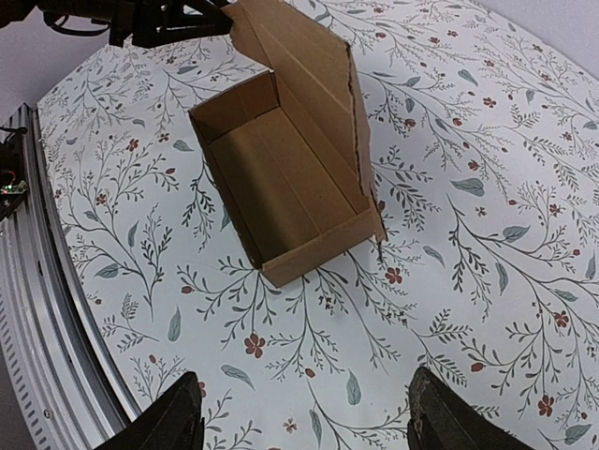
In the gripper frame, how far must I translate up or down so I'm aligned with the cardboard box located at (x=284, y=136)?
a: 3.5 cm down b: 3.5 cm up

b

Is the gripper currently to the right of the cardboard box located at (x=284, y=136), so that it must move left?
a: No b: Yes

b

